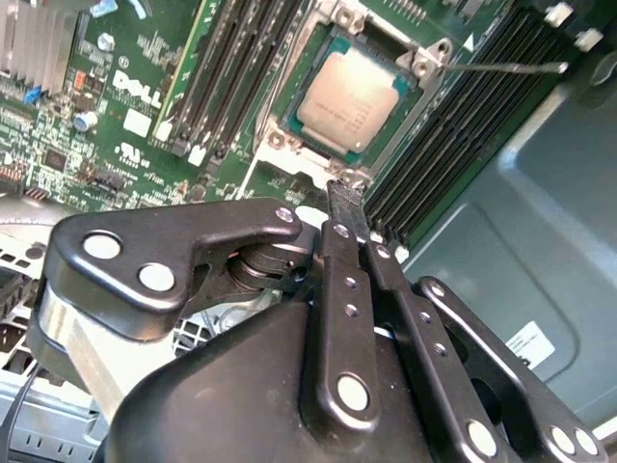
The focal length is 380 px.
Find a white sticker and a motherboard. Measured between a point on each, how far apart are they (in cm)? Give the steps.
White sticker: at (530, 344), depth ≈ 15.1 cm
Motherboard: at (348, 110), depth ≈ 19.9 cm
Offset across the image ≈ 12.8 cm
Depth offset = 19.9 - 15.1 = 4.8 cm
Distance = √(offset across the image² + depth offset²) = √(12.8² + 4.8²) = 13.7 cm
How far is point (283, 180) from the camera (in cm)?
23.0
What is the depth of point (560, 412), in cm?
8.9
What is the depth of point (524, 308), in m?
0.161
